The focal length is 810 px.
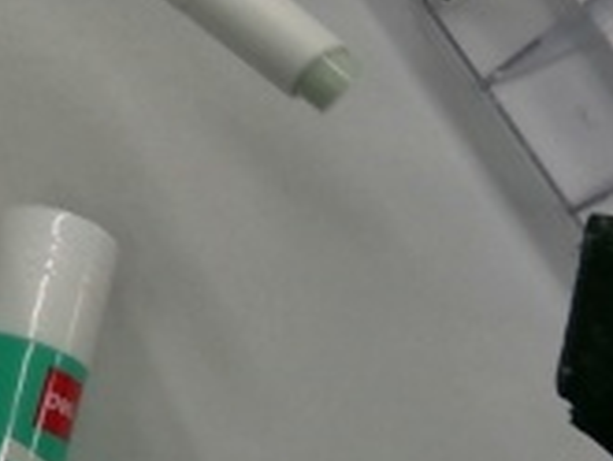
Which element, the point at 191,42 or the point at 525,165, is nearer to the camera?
the point at 191,42

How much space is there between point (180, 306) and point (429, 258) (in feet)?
0.22

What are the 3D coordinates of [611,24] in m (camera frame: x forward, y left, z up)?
(0.205, -0.069, 0.048)

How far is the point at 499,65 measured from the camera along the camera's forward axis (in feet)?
0.77

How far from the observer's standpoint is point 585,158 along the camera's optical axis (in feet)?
0.75

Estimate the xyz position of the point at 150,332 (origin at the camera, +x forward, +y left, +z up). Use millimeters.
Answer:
(168, 33, -22)

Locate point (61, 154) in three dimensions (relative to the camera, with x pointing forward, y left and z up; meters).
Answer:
(0.173, 0.054, 0.017)

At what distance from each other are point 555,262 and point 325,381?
7.9 centimetres

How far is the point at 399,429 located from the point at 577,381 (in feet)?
0.31

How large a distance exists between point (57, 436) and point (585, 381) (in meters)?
0.08

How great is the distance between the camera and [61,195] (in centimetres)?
17.0

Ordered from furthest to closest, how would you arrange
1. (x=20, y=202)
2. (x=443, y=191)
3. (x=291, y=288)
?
1. (x=443, y=191)
2. (x=291, y=288)
3. (x=20, y=202)

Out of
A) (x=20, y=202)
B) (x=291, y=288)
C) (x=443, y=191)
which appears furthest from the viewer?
(x=443, y=191)

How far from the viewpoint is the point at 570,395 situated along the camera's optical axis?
0.10 m

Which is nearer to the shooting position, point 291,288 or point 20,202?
point 20,202

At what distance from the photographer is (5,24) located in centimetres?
17.8

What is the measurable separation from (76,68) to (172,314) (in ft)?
0.20

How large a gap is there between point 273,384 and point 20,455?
6.5cm

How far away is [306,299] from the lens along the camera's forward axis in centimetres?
18.9

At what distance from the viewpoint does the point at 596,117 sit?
8.65 inches

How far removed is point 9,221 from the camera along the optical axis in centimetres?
14.1

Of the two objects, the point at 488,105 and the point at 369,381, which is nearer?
the point at 369,381

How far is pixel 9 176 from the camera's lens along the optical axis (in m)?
0.17
